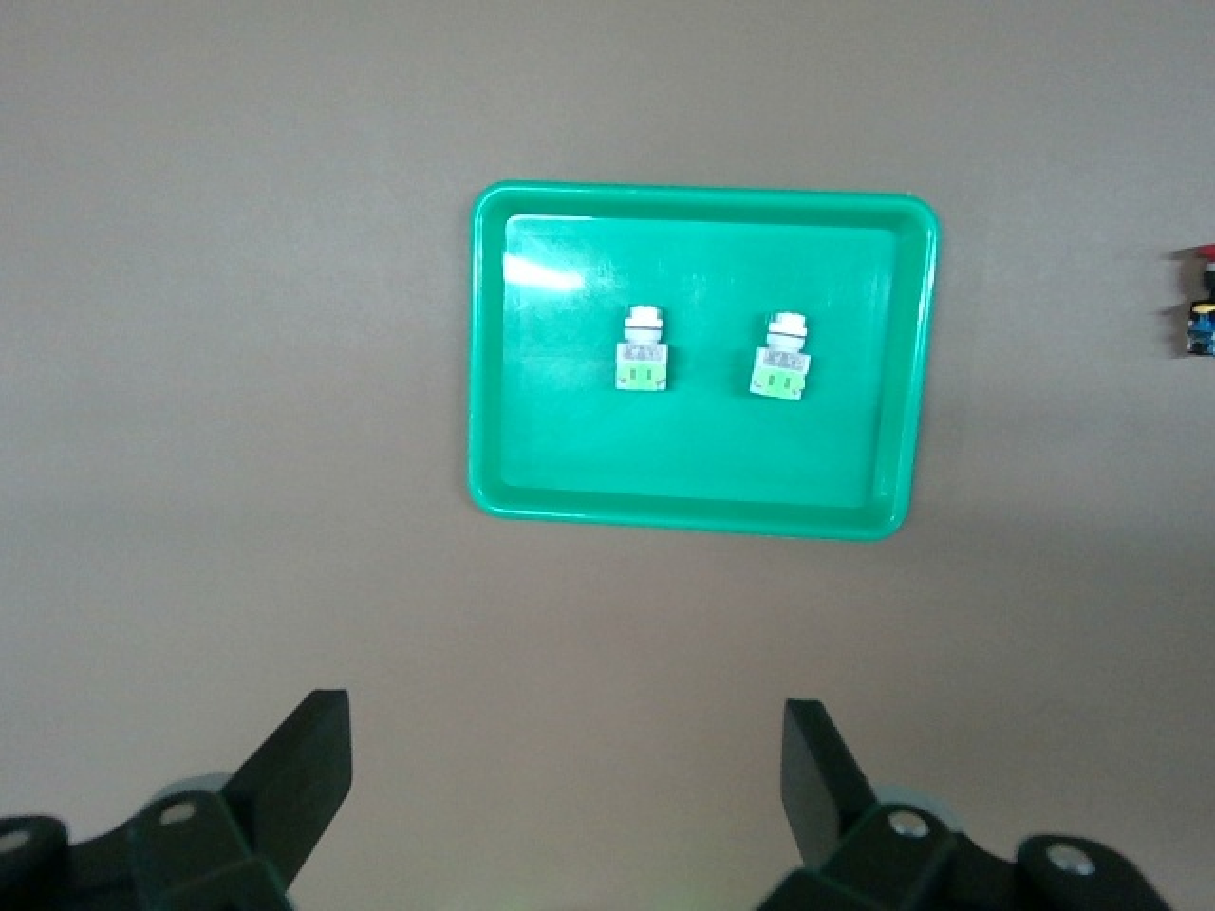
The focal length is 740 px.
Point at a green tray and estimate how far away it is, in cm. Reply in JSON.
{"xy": [710, 456], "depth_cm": 58.2}
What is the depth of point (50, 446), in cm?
62.0
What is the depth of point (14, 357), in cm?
60.8
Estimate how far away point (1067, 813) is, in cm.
61.7
